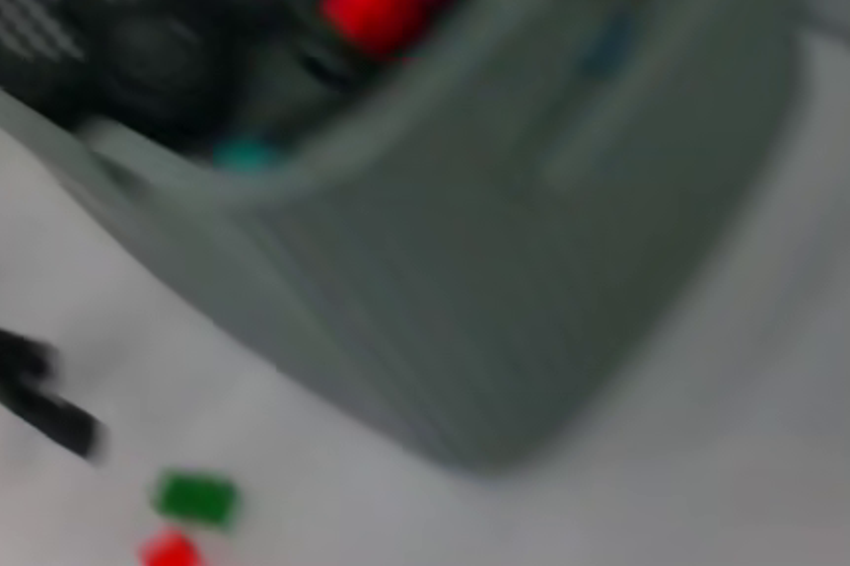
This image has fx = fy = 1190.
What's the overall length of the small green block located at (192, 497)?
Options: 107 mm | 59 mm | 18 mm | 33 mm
33 mm
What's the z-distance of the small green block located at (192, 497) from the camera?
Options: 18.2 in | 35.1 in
18.2 in
